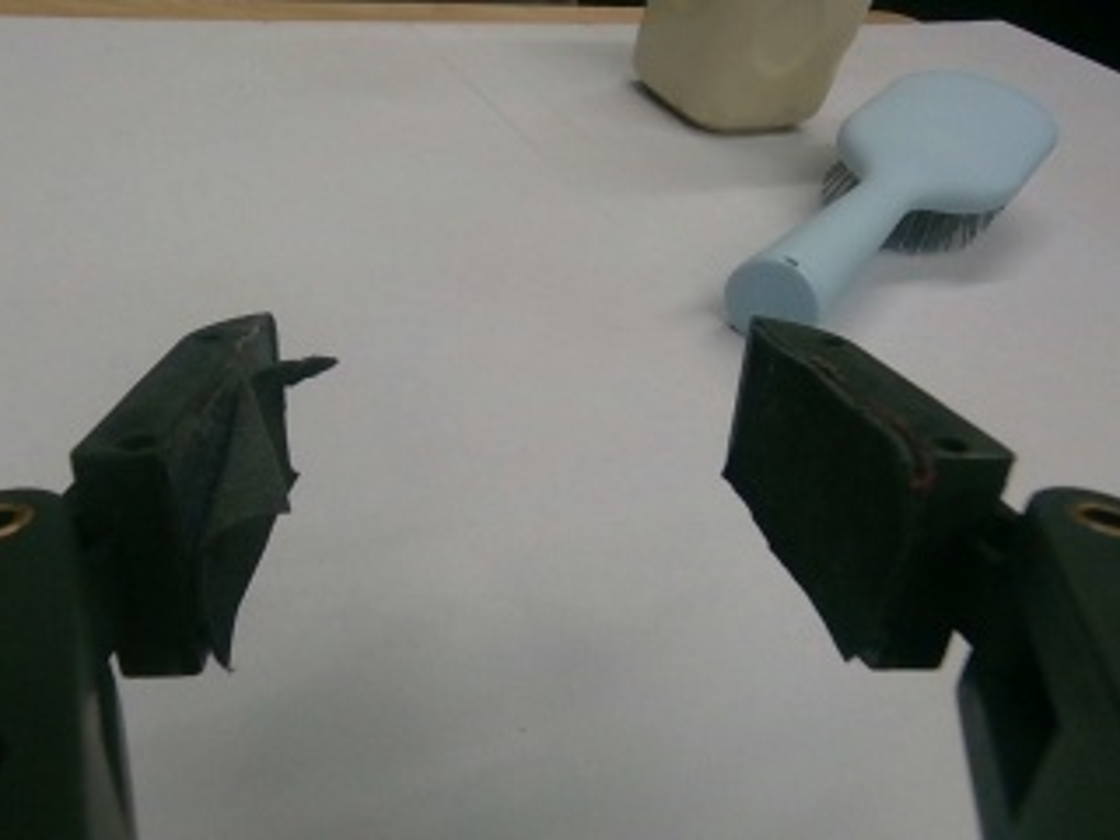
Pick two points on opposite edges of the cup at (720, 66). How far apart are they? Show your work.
Physical size ~ 9.5 cm
Edges: (635, 66), (838, 66)
Apparent size = 838 - 635 = 203 px
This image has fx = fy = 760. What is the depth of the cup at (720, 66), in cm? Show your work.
Depth = focal length * physical size / apparent size = 760 * 9.5 / 203 = 35.6 cm
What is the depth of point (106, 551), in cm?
7.5
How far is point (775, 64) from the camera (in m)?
0.345
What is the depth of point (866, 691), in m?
0.160
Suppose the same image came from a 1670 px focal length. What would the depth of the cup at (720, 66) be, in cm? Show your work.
Depth = focal length * physical size / apparent size = 1670 * 9.5 / 203 = 78.2 cm
